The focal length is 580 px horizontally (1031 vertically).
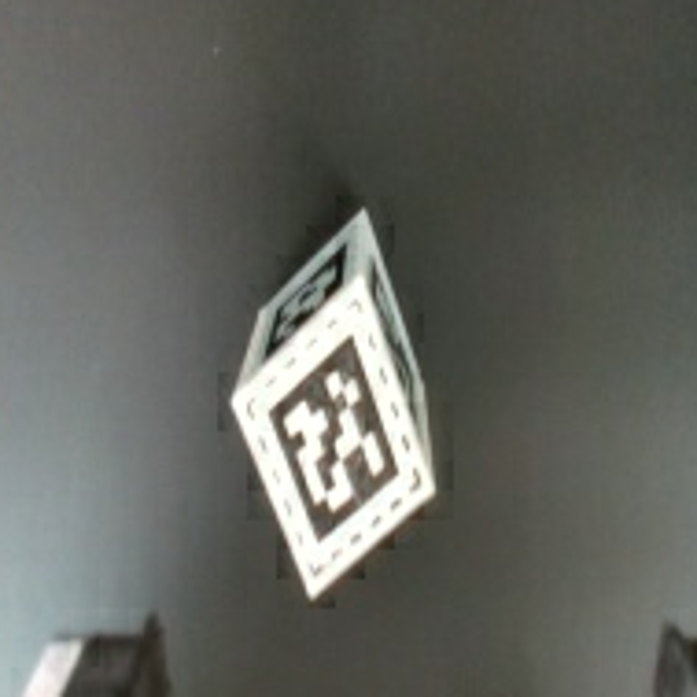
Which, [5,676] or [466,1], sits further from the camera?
[5,676]

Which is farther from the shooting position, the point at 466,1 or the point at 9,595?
the point at 9,595

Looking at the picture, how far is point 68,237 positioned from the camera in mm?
145

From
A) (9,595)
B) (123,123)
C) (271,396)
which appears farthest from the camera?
(9,595)

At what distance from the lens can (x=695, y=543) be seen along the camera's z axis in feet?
0.505

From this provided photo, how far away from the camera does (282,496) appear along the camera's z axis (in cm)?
12.2

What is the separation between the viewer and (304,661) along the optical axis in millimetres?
167

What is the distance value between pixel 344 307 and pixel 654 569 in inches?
4.01

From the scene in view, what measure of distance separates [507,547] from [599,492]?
0.025m

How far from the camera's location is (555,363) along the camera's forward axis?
0.146 m

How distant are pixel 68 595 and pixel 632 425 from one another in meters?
0.155

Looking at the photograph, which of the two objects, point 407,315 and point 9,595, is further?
point 9,595

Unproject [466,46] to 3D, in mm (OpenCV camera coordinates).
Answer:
(27, -39, 132)

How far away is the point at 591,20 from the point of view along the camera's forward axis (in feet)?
0.424

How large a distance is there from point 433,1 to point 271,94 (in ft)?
0.127

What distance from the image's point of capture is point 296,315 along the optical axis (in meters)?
0.127

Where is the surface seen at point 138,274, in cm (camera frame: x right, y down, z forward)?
(-5.2, -1.0, 14.6)

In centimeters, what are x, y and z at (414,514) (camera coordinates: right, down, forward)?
(1.8, 2.5, 15.6)

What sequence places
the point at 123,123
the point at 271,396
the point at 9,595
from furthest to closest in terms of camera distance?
the point at 9,595 → the point at 123,123 → the point at 271,396

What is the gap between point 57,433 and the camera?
0.155 meters

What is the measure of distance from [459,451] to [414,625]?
0.107ft

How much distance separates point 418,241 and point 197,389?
6.0 centimetres

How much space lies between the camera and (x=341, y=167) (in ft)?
0.454
